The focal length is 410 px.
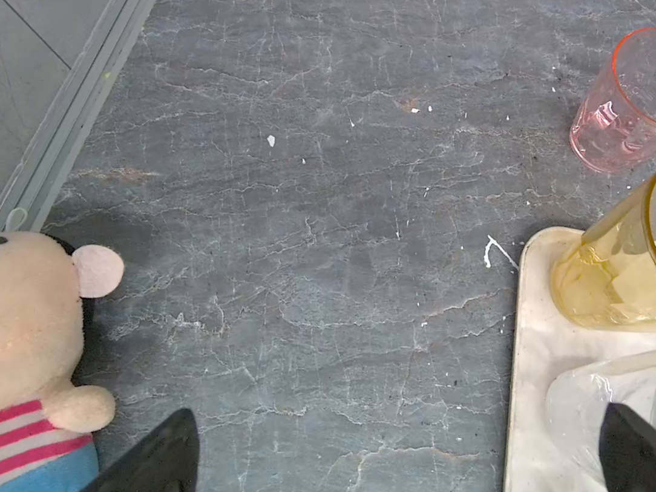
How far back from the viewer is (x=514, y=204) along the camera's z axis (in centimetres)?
32.2

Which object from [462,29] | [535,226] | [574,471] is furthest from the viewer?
[462,29]

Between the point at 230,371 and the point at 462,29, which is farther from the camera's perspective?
the point at 462,29

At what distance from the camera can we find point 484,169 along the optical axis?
332 mm

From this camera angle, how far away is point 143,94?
0.38 metres

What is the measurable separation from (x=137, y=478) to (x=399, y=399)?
9.22 inches

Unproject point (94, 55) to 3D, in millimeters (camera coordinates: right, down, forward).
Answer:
(-230, -182, 445)

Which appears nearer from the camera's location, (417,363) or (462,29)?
(417,363)

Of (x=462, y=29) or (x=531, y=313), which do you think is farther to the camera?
(x=462, y=29)

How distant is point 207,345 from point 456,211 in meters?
0.21

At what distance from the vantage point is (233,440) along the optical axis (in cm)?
30.2

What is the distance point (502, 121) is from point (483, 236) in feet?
0.35

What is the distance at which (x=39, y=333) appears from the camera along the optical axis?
0.26 meters

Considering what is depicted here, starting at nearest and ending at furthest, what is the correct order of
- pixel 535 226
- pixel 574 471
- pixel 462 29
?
pixel 574 471 → pixel 535 226 → pixel 462 29

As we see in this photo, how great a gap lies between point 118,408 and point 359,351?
164mm

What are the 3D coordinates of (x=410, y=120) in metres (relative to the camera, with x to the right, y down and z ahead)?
(0.075, -0.106, 0.350)

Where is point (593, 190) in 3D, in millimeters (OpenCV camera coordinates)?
(232, -45, 318)

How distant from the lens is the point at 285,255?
33.0 centimetres

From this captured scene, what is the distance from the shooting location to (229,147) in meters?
0.36

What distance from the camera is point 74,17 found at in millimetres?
434

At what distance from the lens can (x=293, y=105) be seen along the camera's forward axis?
0.36 metres

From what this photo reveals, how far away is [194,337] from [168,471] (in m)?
0.23

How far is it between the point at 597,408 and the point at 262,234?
0.25 meters
